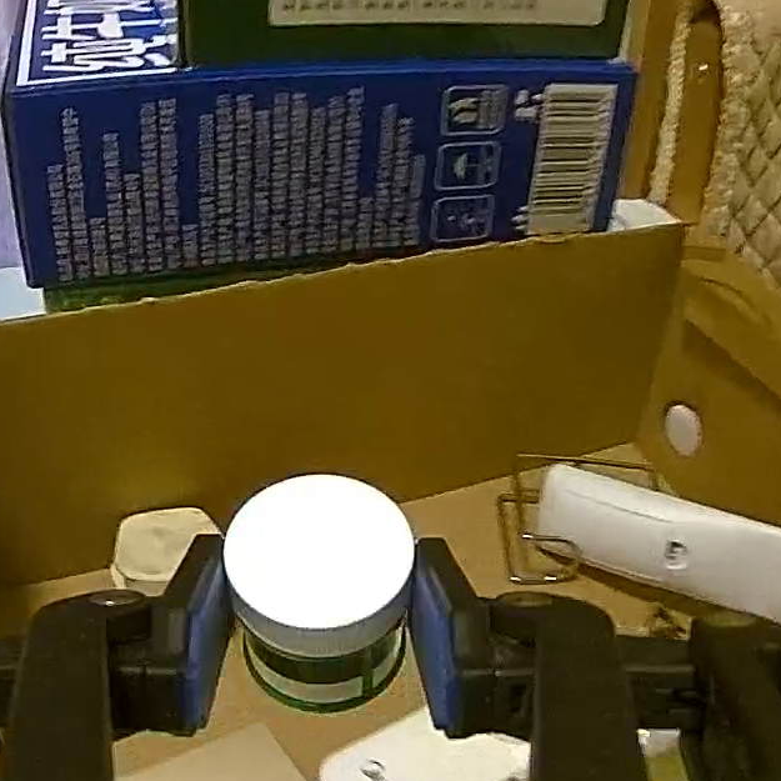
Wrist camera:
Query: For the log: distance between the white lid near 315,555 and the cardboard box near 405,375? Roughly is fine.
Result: ~24 cm
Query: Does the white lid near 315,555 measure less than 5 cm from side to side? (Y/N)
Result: Y
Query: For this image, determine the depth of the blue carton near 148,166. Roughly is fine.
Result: ~37 cm
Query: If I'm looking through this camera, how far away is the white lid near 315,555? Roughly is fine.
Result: ~14 cm
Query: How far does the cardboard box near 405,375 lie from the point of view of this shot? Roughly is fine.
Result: ~38 cm
